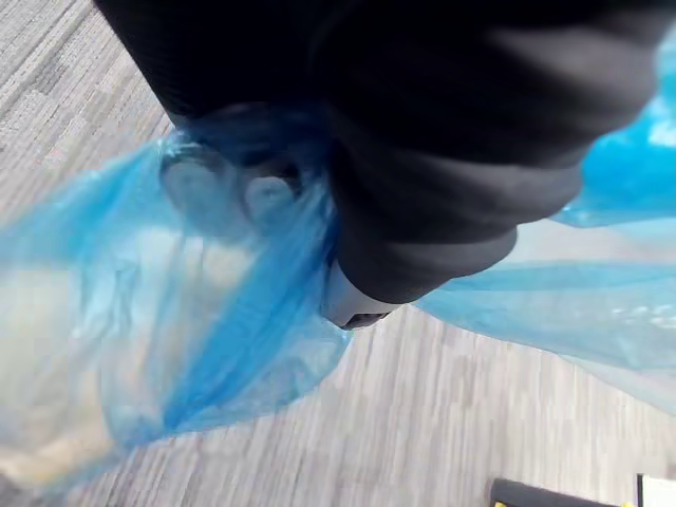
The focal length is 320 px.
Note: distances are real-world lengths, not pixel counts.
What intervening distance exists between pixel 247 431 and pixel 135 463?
174mm

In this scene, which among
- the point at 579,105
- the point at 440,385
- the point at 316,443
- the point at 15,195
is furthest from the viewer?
the point at 440,385

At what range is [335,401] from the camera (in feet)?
2.38

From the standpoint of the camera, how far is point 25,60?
1.607 feet

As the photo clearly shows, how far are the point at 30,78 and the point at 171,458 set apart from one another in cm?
64.1

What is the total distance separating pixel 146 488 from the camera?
1.618 feet

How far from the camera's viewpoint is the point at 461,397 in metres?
1.05

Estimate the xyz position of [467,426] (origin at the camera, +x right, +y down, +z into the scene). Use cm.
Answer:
(39.9, 53.4, 104.7)

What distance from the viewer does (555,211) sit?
0.234 ft

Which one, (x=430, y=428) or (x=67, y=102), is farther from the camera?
(x=430, y=428)

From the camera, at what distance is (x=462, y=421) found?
1033 millimetres

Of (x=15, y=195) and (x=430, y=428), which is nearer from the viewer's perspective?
(x=15, y=195)

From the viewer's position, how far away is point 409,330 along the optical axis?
920 millimetres

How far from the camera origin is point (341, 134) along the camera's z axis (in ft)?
0.24

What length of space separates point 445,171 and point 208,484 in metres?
0.67

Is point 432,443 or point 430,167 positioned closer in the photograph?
point 430,167

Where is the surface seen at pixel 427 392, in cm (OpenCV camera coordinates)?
(23.9, 37.9, 93.7)

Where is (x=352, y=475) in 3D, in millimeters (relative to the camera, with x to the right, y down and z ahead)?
(15, 484, 728)

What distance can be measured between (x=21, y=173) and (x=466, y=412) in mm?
1224

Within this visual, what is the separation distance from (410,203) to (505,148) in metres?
0.02

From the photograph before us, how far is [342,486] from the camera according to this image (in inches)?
27.82

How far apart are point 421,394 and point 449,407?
145 mm

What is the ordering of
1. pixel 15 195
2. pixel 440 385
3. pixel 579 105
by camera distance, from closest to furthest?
1. pixel 579 105
2. pixel 15 195
3. pixel 440 385
